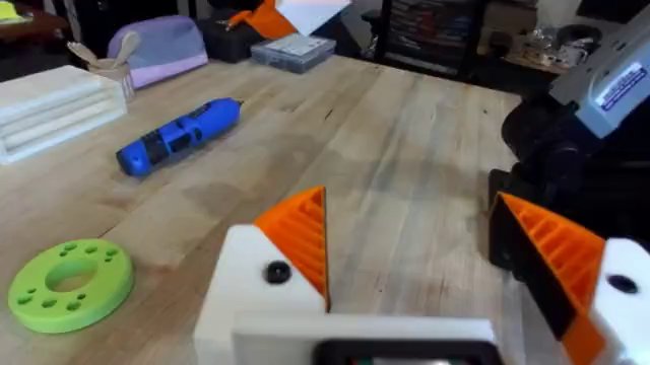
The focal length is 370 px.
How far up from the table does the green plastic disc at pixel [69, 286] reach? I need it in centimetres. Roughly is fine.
2 cm.
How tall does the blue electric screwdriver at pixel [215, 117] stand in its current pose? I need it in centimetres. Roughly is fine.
4 cm.
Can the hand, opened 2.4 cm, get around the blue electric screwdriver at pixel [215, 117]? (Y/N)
N.
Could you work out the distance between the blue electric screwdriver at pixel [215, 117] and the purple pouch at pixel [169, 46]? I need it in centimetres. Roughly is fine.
27 cm.
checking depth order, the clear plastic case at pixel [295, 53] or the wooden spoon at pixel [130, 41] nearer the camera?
The wooden spoon.
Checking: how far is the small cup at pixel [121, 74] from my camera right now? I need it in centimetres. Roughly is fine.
61 cm.
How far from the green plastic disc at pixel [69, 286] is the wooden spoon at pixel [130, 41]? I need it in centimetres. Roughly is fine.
44 cm.
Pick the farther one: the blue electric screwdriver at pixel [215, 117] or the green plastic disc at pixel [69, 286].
The blue electric screwdriver.
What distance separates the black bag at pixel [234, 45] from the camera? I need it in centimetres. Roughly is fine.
80 cm.
